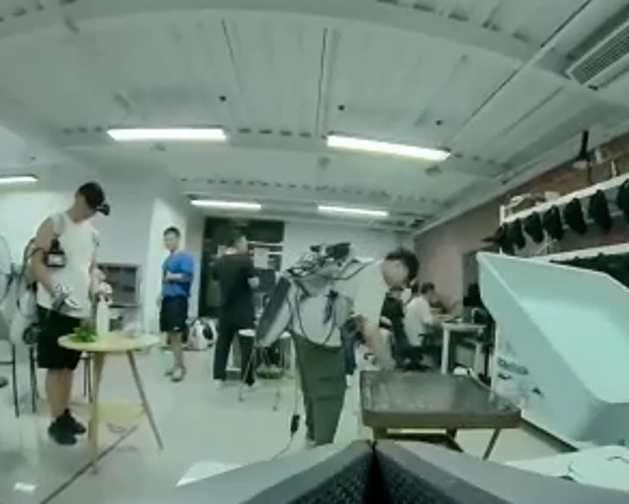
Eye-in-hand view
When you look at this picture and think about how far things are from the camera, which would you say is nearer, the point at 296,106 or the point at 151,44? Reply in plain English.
Between the point at 296,106 and the point at 151,44, the one closer to the camera is the point at 151,44.

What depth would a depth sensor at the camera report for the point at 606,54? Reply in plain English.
From where the picture was taken, the point at 606,54 is about 1.52 m away.

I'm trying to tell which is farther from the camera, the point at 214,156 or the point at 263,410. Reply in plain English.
Between the point at 263,410 and the point at 214,156, the one that lies farther from the camera is the point at 214,156.

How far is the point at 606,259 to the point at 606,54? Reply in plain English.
The vector from the point at 606,259 to the point at 606,54 has a length of 1.46 m.

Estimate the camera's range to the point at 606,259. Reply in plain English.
The camera is separated from the point at 606,259 by 1.59 m.

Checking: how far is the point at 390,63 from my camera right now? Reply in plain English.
The camera sees the point at 390,63 at a depth of 2.60 m.

